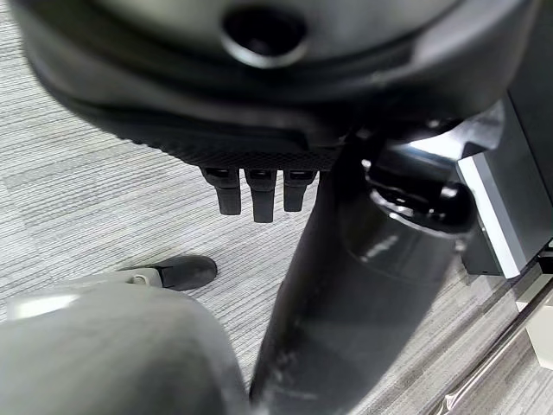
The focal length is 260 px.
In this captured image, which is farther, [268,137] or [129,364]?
[129,364]

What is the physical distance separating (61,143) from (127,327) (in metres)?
0.560

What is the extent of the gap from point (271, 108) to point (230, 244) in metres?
0.574

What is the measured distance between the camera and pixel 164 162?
566 millimetres

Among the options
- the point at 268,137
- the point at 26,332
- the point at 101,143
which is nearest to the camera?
the point at 268,137

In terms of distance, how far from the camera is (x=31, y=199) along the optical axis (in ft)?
1.583

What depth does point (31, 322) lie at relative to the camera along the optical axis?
0.124m

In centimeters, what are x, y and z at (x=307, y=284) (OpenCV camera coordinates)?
(0.5, 1.7, 6.6)

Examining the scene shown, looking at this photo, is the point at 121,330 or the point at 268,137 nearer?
the point at 268,137

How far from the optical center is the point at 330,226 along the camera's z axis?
6.1 centimetres

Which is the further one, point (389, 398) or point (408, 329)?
point (389, 398)

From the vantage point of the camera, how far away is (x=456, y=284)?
0.804 metres

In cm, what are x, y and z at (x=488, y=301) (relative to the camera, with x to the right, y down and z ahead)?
(64.7, 26.6, 85.9)

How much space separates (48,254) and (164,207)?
0.697 feet

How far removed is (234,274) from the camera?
60.4cm

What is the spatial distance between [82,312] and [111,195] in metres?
0.479

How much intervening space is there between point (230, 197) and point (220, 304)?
0.489 m

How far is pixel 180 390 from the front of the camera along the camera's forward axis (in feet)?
0.336

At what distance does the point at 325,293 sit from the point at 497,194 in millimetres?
859

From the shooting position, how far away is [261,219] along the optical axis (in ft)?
0.693

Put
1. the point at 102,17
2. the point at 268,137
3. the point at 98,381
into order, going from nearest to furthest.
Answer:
the point at 102,17
the point at 268,137
the point at 98,381

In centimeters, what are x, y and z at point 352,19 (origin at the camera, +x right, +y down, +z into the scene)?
(1.0, -3.0, 3.9)

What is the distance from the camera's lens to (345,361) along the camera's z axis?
0.067m
